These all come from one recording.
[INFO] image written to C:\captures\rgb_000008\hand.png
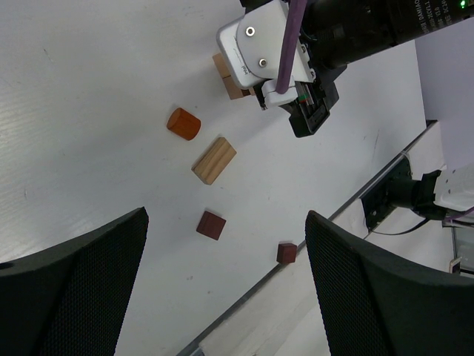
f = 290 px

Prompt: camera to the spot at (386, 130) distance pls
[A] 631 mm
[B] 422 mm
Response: A

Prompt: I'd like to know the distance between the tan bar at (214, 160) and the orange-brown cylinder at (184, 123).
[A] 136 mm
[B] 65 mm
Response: B

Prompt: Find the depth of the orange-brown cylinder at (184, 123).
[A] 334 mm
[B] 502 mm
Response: A

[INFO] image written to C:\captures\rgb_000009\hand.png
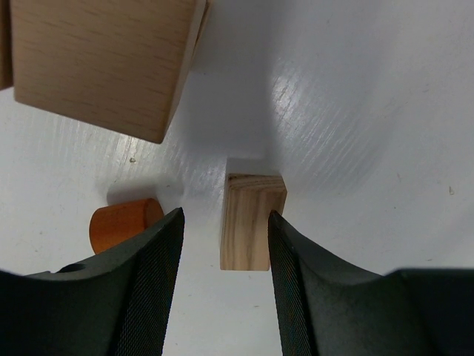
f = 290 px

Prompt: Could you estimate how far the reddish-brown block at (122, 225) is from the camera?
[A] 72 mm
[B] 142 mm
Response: B

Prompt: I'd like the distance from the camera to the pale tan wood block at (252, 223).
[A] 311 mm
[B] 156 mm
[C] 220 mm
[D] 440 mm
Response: B

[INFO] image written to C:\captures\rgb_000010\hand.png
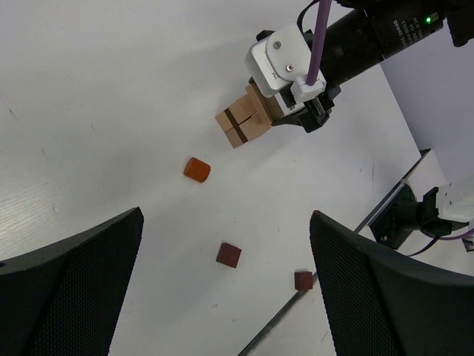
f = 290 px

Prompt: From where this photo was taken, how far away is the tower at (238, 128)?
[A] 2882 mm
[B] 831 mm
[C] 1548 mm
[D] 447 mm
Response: D

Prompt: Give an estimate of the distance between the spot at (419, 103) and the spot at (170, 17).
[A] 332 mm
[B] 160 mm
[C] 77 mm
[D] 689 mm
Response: D

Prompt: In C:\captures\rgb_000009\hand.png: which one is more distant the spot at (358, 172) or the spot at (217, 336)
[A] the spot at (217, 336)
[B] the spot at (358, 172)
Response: A

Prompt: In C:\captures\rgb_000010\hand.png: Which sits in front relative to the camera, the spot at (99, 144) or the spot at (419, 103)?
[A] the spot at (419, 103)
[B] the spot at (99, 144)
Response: B

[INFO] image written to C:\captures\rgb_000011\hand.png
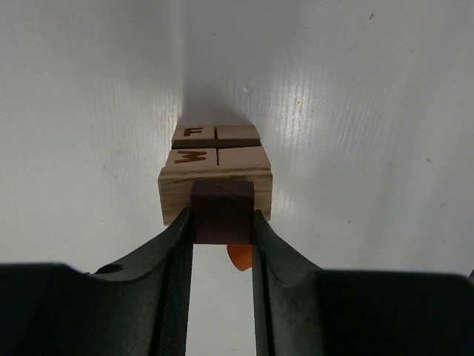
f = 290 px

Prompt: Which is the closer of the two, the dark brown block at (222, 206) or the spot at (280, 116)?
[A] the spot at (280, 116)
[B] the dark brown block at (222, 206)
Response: B

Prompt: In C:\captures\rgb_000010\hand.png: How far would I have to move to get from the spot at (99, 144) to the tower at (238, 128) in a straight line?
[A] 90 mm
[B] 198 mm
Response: B

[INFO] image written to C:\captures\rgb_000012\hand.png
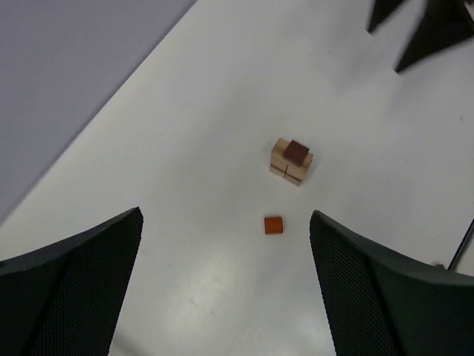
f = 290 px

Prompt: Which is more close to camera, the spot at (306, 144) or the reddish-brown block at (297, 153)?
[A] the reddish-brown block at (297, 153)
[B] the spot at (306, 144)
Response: A

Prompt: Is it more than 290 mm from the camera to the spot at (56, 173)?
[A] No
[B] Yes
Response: B

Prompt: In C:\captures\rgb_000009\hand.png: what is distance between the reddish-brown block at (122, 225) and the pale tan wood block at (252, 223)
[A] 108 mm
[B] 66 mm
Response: B

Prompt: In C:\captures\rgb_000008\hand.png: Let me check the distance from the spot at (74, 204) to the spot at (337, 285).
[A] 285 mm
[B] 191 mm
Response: A

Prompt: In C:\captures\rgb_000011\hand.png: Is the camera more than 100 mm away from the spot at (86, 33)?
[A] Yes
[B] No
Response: A

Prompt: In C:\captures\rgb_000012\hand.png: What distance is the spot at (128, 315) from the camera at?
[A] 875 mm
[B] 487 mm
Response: B

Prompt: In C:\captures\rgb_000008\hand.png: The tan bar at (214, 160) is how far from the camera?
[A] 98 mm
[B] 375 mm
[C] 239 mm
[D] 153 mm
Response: B

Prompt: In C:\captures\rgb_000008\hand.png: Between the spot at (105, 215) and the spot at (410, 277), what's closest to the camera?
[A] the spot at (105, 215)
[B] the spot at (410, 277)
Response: B

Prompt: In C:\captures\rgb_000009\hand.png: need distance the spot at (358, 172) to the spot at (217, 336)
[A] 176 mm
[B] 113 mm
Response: A

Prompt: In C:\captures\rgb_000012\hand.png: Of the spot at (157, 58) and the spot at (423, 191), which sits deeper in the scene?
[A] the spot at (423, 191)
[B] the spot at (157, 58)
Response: B

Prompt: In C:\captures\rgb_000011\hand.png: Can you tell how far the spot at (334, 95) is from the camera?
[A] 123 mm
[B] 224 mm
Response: B

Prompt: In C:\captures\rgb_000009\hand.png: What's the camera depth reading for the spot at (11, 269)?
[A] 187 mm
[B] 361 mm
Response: A

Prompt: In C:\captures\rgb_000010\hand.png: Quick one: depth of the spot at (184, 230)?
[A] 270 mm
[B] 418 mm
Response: B

